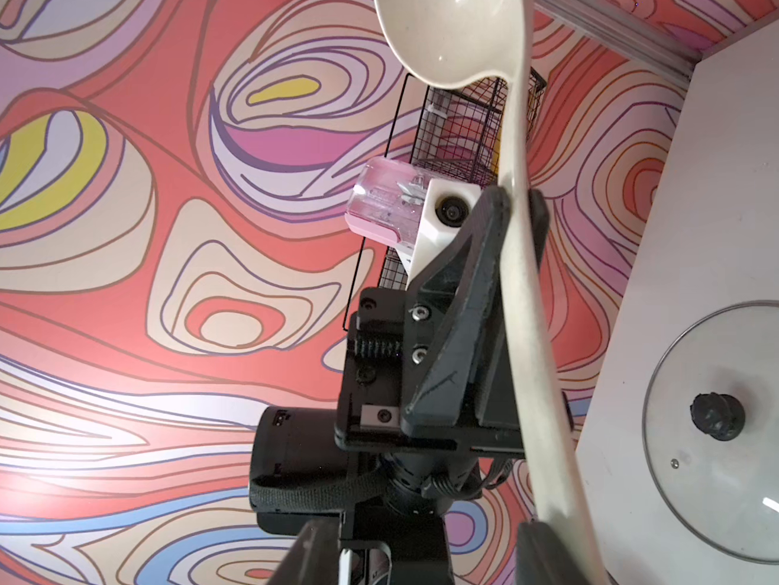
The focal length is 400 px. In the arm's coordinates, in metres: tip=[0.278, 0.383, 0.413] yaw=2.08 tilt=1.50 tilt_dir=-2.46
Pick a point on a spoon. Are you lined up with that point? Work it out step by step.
Spoon: at (435, 21)
Going straight down, the gripper lands: right of the picture
Error right in the picture ≈ 0.081 m (measured parallel to the ground, though from here the point appears left of the landing spot)
Error up in the picture ≈ 0.193 m
Picture right, in the arm's axes = (cos(yaw), sin(yaw)) = (cos(2.08), sin(2.08)) = (-0.487, 0.873)
Picture up, in the arm's axes = (-sin(yaw), cos(yaw)) = (-0.873, -0.487)
Move = error right × picture right + error up × picture up = 0.081 × (-0.487, 0.873) + 0.193 × (-0.873, -0.487) = (-0.208, -0.023) m
Target = tip + move = (0.278, 0.383) + (-0.208, -0.023) = (0.070, 0.360) m
Length of the move = √((-0.208)² + (-0.023)²) = 0.209 m
Lined up (within 0.02 m)? 0.209 ≥ 0.02, so no
